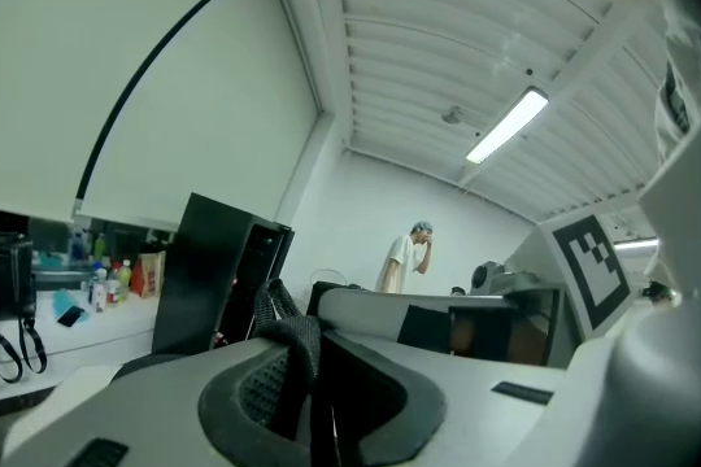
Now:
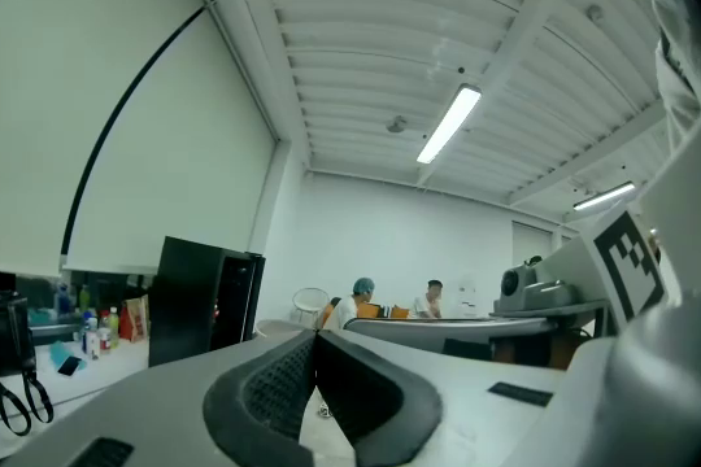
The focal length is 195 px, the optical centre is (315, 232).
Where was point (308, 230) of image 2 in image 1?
[337, 210]
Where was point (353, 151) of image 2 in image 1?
[399, 136]
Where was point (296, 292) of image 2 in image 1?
[315, 271]
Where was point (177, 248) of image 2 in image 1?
[202, 207]
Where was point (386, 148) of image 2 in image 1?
[434, 139]
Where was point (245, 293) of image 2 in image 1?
[268, 265]
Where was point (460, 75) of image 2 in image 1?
[527, 77]
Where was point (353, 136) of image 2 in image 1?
[402, 121]
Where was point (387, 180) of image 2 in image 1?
[428, 174]
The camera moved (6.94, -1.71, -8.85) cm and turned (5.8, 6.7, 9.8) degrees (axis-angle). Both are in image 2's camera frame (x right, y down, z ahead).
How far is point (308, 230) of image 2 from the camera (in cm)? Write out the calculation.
In image 1: (337, 210)
Lens distortion: small
Without the rotation = (337, 210) rotated by (-5.8, -6.7, -9.8) degrees = (312, 228)
Parallax in x = 312 - 308 = 4 px, too small to triangulate
Depth ≈ 308.1 cm
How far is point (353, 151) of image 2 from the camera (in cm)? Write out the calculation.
In image 1: (399, 136)
Lens distortion: too large to triangulate
Depth ≈ 284.9 cm
